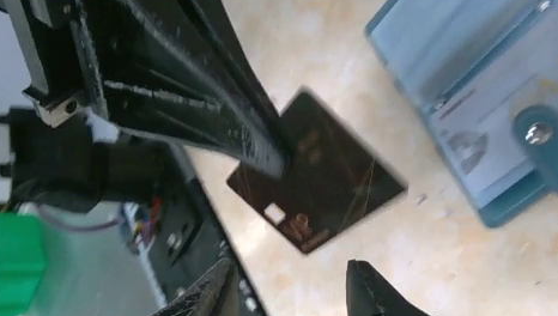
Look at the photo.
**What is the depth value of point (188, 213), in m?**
0.498 metres

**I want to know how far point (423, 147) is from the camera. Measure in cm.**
30.8 centimetres

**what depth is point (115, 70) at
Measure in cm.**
21.2 centimetres

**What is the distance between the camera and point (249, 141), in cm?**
20.9 centimetres

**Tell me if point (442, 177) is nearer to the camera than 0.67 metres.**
Yes

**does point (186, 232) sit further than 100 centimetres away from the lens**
No

